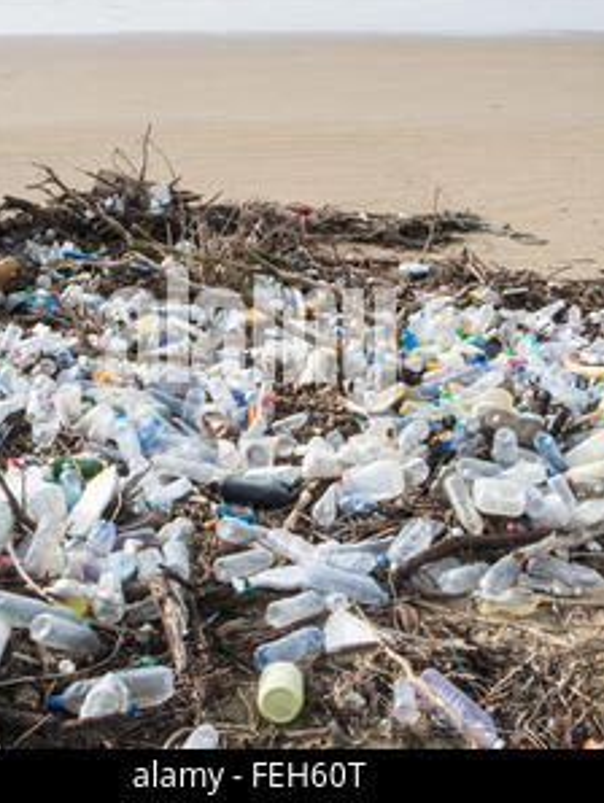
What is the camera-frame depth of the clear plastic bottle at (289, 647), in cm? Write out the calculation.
Edge pixels: (255, 663), (324, 636)
Real span parallel to the image plane ≈ 18.6 cm
Apparent span = √((324 - 255)² + (663 - 636)²) = 74 px
Focal length ≈ 880 px
Distance = focal length · real span / apparent span = 880 · 18.6 / 74 = 221.2 cm
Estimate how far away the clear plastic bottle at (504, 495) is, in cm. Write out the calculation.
Edge pixels: (472, 497), (529, 497)
Real span parallel to the image plane ≈ 16.9 cm
Apparent span = 529 - 472 = 57 px
Distance = focal length · real span / apparent span = 880 · 16.9 / 57 = 260.9 cm
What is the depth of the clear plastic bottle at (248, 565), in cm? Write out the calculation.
Edge pixels: (213, 573), (274, 555)
Real span parallel to the image plane ≈ 17.8 cm
Apparent span = √((274 - 213)² + (573 - 555)²) = 64 px
Distance = focal length · real span / apparent span = 880 · 17.8 / 64 = 244.8 cm
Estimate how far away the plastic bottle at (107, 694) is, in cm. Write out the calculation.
Edge pixels: (80, 703), (129, 703)
Real span parallel to the image plane ≈ 11.2 cm
Apparent span = 129 - 80 = 49 px
Distance = focal length · real span / apparent span = 880 · 11.2 / 49 = 201.1 cm
